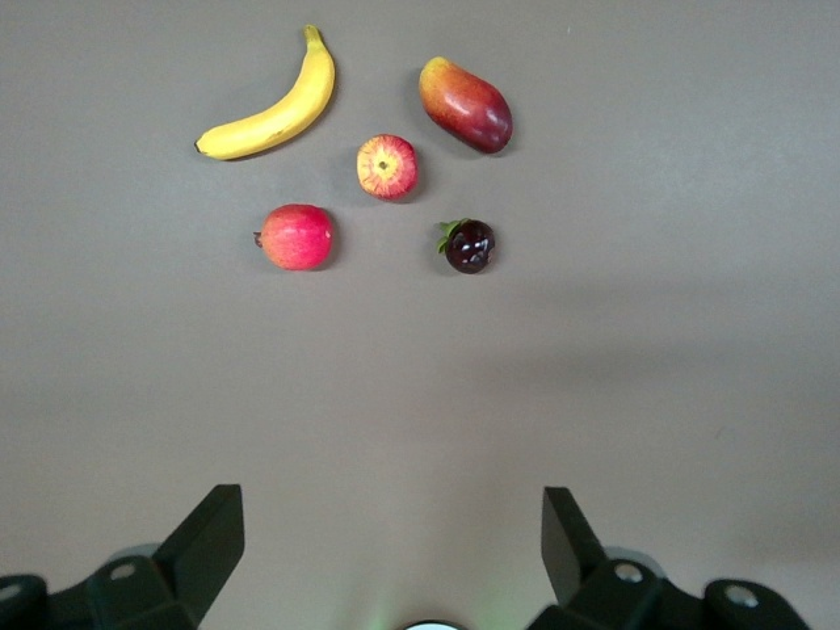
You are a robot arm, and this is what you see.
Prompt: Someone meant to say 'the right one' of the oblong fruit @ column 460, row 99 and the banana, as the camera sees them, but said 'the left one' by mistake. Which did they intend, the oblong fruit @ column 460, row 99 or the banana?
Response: the oblong fruit

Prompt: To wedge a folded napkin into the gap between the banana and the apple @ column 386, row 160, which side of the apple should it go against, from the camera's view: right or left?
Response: left

